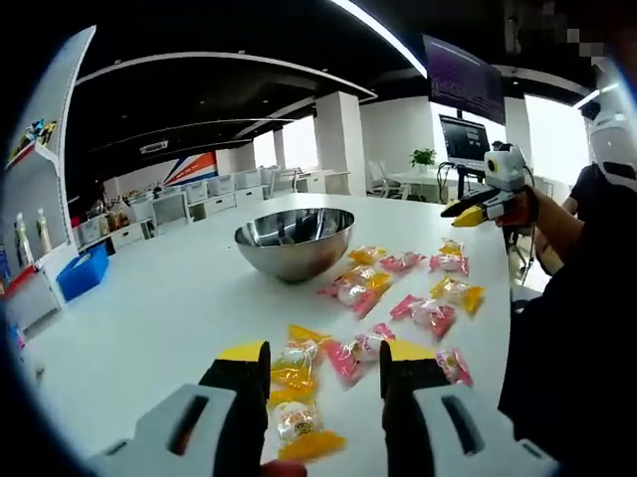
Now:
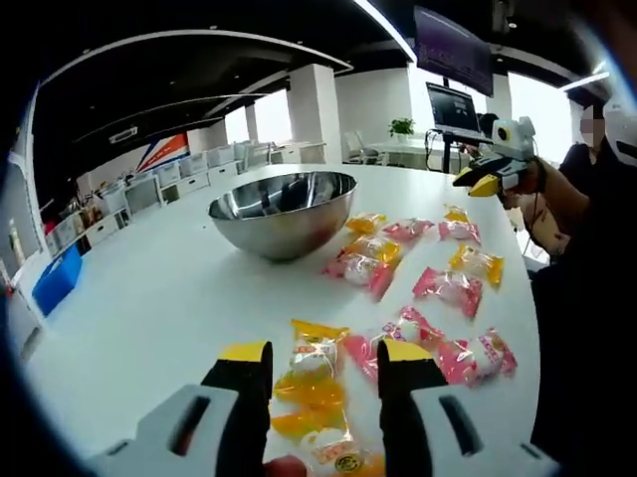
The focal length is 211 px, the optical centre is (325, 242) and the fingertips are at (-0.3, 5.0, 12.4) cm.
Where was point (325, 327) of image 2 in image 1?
[313, 332]
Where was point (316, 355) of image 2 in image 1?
[300, 350]
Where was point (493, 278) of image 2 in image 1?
[467, 307]
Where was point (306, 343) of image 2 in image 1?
[295, 341]
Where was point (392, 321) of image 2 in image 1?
[365, 333]
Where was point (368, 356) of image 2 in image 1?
[341, 356]
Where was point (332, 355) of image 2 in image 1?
[312, 352]
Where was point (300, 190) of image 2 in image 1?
[310, 224]
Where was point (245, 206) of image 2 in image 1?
[264, 234]
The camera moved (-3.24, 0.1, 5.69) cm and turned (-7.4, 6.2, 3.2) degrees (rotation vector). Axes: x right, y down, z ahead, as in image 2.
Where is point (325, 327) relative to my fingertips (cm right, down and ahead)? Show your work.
Same point in image 1: (313, 332)
Lens distortion: small
Corrected for the turn = (313, 332) rotated by (7.4, -6.2, -3.2) degrees = (295, 303)
Shift in x = 295 − 325 = -30 px
Pixels from centre = 295 − 325 = -30 px
Depth = (focal length × move right − pixels from centre × move ahead) ÷ shift = (211 × (-3.24) − (-30) × 5.69) ÷ (-30) = (-683.64 − (-170.7)) ÷ (-30) = -512.94 ÷ (-30) = 17.1 cm
Right of the camera ≈ 0.0 cm
Down from the camera ≈ 7.3 cm
From the fingertips = (right, down, depth) − fingertips = (0.0, 7.3, 17.1) − (-0.3, 5.0, 12.4) = (0.3, 2.3, 4.7) cm
Between the fingers? no
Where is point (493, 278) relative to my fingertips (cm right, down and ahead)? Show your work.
Same point in image 1: (467, 307)
Lens distortion: too large to triangulate
Depth by eye ≈ 18.2 cm
Right of the camera ≈ 19.2 cm
Down from the camera ≈ 4.2 cm
From the fingertips = (right, down, depth) − fingertips = (19.2, 4.2, 18.2) − (-0.3, 5.0, 12.4) = (19.5, -0.8, 5.8) cm
Between the fingers? no
